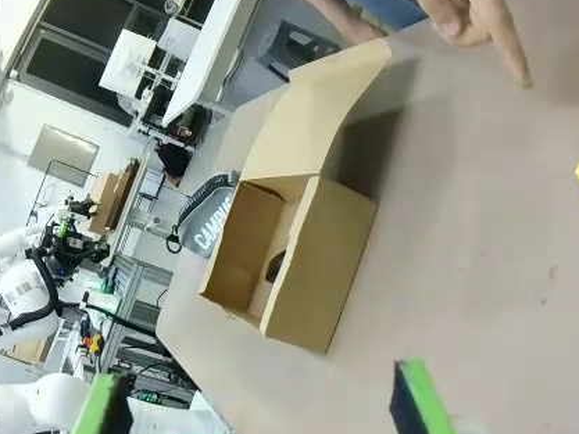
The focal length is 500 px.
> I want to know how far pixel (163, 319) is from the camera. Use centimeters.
111.4 cm.
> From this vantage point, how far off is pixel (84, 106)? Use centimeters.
I'd say 568.1 cm.
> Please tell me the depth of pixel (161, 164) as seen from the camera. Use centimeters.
It's about 537.9 cm away.
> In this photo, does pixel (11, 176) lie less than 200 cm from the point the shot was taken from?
No
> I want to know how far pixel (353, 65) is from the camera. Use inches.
24.2 in, roughly.
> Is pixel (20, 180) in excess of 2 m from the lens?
Yes
